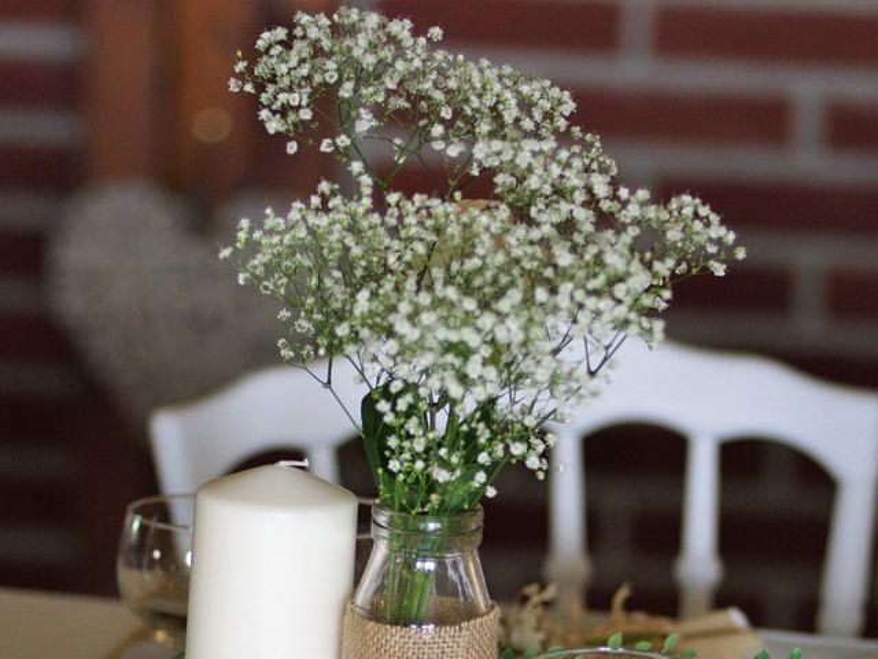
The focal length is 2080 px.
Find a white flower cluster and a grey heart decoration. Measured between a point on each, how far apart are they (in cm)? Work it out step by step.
White flower cluster: at (457, 260), depth ≈ 96.0 cm
Grey heart decoration: at (155, 295), depth ≈ 192.6 cm
Difference in the image plane ≈ 27.1 cm
Depth difference = 192.6 − 96.0 = 96.6 cm
Straight-line distance = √(difference in the image plane² + depth difference²) = √(27.1² + 96.6²) = 100.3 cm
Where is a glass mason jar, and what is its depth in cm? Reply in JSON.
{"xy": [423, 570], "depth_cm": 99.3}
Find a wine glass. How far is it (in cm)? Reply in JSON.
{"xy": [158, 564], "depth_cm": 121.9}
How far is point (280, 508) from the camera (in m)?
1.01
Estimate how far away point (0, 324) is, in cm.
203.9
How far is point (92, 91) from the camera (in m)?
1.95
